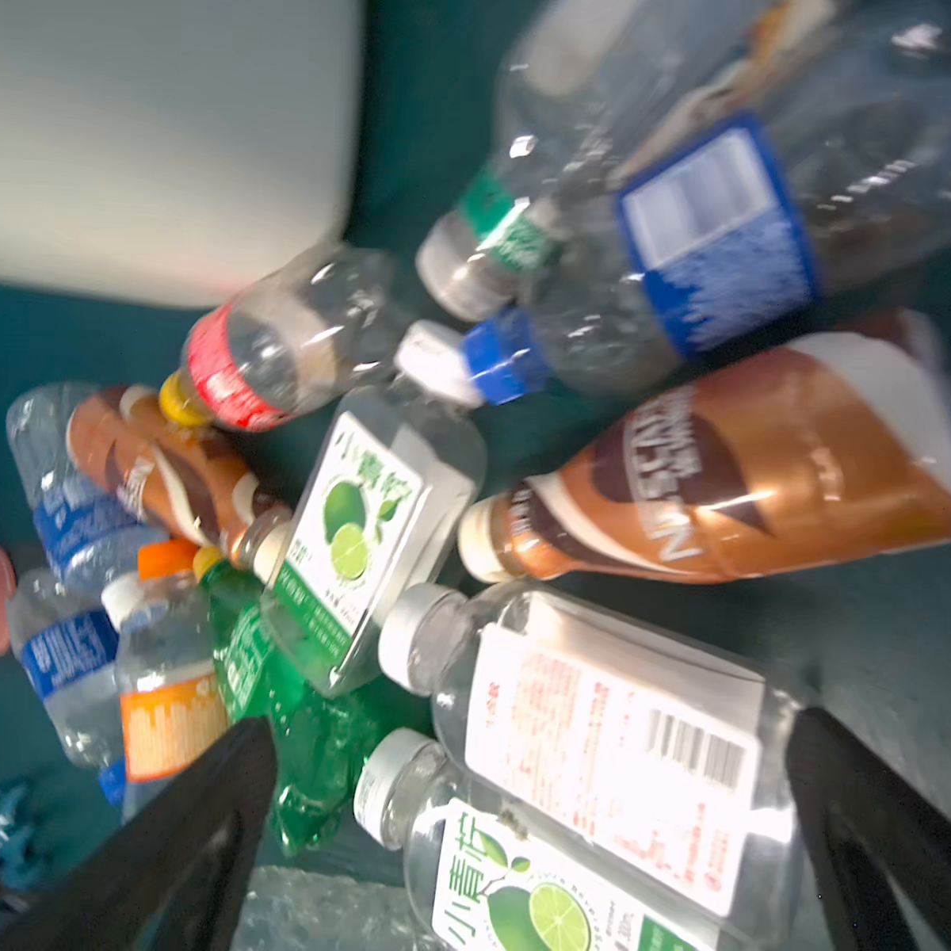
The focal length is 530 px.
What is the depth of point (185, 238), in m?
0.22
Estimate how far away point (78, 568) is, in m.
0.32
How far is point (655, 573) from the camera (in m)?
0.16
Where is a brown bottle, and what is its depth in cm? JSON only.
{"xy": [804, 460], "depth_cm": 12.6}
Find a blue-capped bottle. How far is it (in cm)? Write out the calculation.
Location: (846, 176)
Opposite edges: (685, 145), (786, 313)
Size in the image = √((786 − 685)² + (313 − 145)²) = 196 px
True size ≈ 5.1 cm
Distance = focal length × true size / size in the image = 530 × 5.1 / 196 = 13.8 cm
